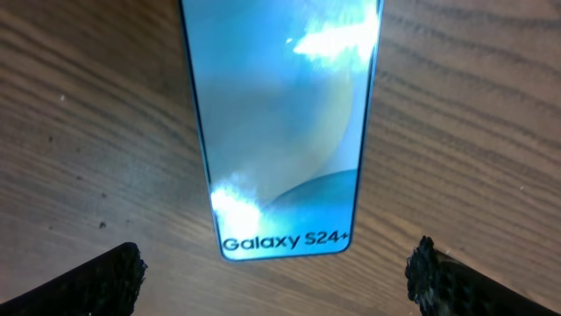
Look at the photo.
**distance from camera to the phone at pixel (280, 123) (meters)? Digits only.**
0.125

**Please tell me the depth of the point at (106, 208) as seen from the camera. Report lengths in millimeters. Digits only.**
148

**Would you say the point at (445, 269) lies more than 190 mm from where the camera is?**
no

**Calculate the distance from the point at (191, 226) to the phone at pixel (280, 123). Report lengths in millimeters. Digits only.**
80

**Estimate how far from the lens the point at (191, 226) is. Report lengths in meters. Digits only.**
0.159

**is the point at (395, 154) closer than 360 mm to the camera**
yes

